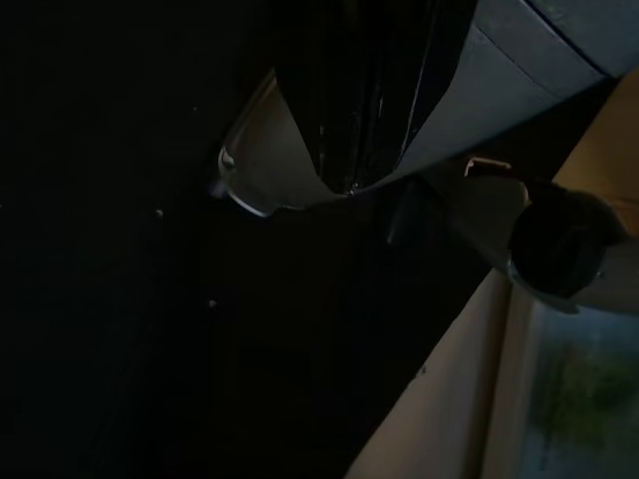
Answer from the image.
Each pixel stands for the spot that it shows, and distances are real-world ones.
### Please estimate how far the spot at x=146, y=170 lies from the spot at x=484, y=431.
Measured in 3D, the distance from the spot at x=146, y=170 to the spot at x=484, y=431 is 672 mm.

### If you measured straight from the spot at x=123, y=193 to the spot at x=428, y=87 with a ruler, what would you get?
As the crow flies, the spot at x=123, y=193 to the spot at x=428, y=87 is 528 mm.

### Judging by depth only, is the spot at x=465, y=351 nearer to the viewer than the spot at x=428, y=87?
no

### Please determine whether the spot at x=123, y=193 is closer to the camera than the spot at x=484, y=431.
yes

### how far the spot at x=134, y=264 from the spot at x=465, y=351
The direct distance between the spot at x=134, y=264 and the spot at x=465, y=351 works out to 519 mm.

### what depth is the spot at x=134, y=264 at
The z-distance from the camera to the spot at x=134, y=264 is 545 mm.

